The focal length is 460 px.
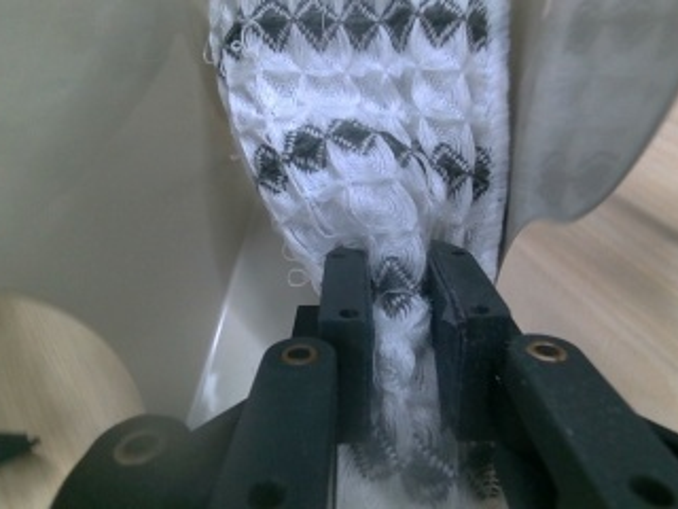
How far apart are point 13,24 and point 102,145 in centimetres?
2.8

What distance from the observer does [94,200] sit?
10.2 cm

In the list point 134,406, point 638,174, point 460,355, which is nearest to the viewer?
point 460,355

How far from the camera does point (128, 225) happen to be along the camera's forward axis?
0.11m

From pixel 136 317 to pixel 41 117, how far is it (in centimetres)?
5.3

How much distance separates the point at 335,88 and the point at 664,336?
13.2cm

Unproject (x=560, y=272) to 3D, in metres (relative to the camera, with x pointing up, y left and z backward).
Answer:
(-0.006, -0.080, -0.163)

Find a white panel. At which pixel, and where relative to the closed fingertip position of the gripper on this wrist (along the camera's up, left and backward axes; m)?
(43, 158), offset (0.025, 0.068, 0.024)

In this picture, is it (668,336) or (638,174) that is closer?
(668,336)

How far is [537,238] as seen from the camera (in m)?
0.17

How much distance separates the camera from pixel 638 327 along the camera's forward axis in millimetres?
150

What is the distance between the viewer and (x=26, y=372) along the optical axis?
0.534ft

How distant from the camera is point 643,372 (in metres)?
0.14

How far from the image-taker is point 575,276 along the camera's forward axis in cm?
16.1

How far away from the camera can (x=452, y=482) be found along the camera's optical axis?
0.08 meters

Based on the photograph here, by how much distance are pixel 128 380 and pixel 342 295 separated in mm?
111

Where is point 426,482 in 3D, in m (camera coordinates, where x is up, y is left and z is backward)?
(-0.041, -0.016, -0.082)

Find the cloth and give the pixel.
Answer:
(371, 128)

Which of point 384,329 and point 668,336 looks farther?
point 668,336
